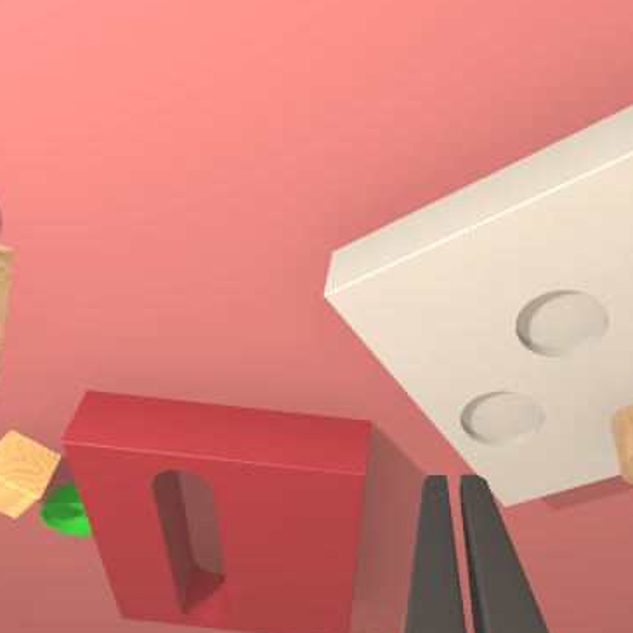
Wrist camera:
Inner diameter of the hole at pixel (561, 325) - 3 centimetres
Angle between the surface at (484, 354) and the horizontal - 0°
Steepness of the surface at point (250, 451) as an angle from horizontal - 90°
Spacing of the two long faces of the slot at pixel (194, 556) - 3 centimetres
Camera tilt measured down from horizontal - 48°
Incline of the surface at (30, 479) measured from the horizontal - 90°
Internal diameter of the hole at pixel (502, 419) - 3 centimetres
